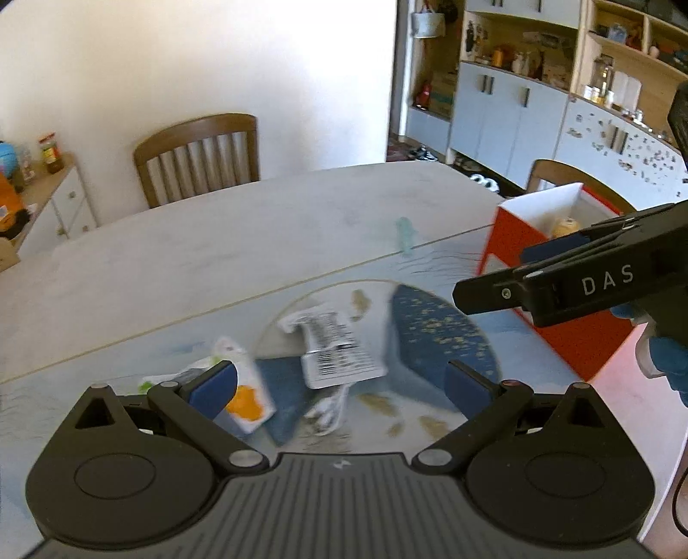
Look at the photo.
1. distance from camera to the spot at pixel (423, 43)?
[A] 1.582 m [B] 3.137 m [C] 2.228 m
C
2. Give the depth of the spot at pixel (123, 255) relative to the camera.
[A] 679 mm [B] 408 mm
B
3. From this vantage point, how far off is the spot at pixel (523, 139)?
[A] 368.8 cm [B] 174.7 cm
B
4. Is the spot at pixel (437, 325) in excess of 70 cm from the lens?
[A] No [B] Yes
A
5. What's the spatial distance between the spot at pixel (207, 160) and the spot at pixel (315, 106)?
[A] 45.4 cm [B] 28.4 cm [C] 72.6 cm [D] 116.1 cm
A
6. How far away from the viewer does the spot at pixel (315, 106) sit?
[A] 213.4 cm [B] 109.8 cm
B
